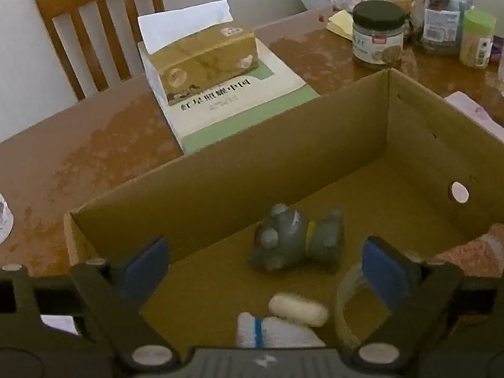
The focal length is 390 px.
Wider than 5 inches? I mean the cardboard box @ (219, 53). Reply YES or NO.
NO
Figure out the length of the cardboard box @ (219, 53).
5.0 inches
